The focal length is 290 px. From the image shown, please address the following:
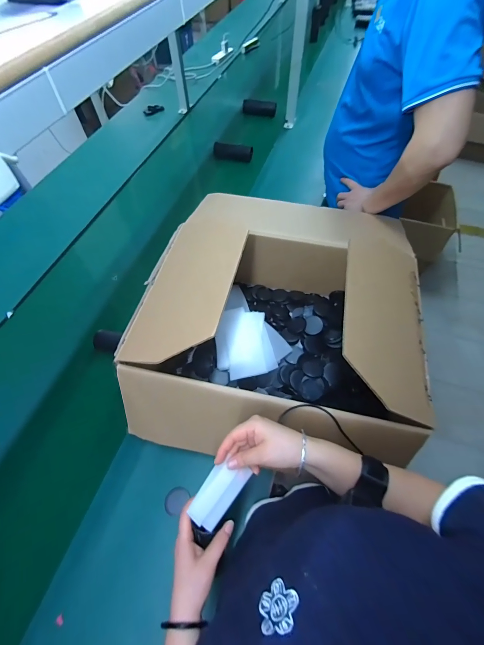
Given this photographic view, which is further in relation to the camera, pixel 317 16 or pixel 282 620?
pixel 317 16

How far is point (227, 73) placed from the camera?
73.17 inches

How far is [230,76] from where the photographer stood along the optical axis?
74.27 inches

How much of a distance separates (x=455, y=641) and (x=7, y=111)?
0.523m

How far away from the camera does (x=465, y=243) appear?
1843mm

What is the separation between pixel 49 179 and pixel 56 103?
1.443 metres

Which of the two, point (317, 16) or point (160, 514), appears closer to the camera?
point (160, 514)

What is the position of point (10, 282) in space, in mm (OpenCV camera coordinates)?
(-990, -171, 1233)

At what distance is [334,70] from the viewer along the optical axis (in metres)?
1.629

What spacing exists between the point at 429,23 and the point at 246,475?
31.81 inches

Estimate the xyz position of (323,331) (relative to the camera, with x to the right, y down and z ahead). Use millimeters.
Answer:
(209, 23, 740)

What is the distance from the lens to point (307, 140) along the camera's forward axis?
1187 mm

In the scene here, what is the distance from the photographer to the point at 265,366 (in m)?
0.673

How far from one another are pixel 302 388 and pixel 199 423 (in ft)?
0.806

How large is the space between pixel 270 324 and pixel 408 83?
0.564 m

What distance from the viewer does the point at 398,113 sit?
667 mm

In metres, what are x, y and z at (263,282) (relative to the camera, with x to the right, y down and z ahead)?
(0.073, -0.139, 1.003)

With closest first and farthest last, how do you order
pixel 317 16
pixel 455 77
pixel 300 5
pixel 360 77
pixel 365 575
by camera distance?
1. pixel 365 575
2. pixel 455 77
3. pixel 360 77
4. pixel 300 5
5. pixel 317 16

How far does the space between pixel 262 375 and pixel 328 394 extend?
0.157 m

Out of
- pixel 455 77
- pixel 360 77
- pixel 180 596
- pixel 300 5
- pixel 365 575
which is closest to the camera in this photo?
pixel 365 575

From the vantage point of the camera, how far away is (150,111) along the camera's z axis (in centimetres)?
146.8

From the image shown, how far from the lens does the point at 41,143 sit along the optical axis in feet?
5.879

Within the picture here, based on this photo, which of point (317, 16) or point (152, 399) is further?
point (317, 16)
